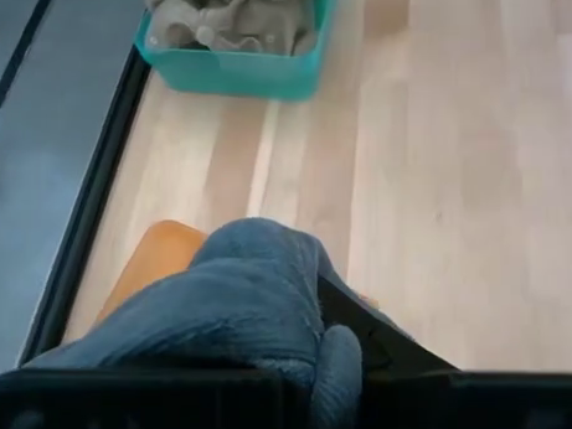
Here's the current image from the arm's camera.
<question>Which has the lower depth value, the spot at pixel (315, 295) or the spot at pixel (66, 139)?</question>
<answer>the spot at pixel (315, 295)</answer>
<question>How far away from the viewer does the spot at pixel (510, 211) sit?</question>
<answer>about 353mm</answer>
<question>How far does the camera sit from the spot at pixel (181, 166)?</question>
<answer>about 413mm</answer>
